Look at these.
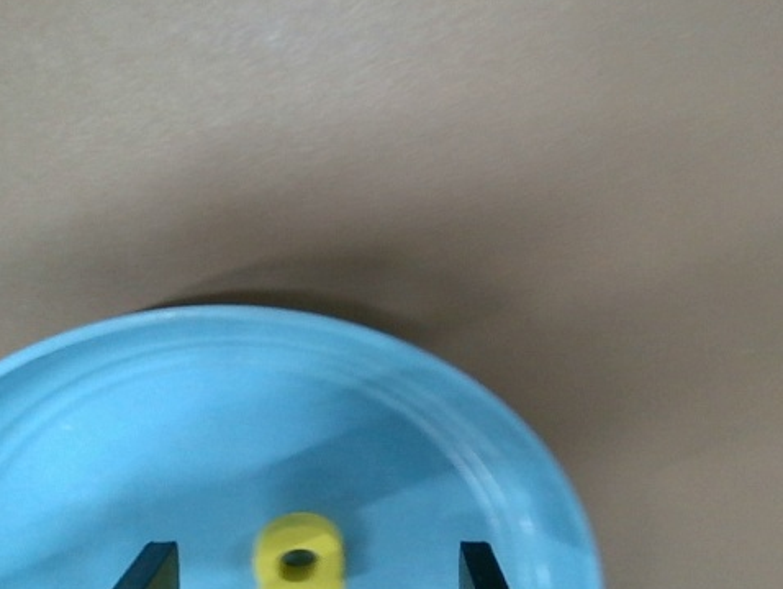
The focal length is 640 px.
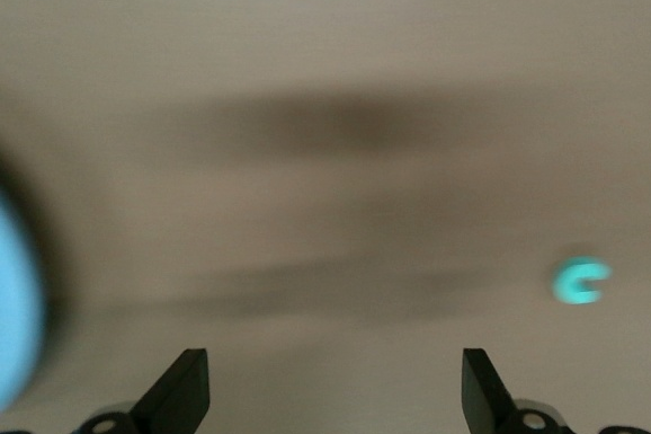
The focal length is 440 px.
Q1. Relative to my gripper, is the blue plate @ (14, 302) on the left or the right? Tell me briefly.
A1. I'd say left.

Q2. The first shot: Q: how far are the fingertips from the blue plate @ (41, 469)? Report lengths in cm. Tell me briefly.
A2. I'd put it at 7.7 centimeters.

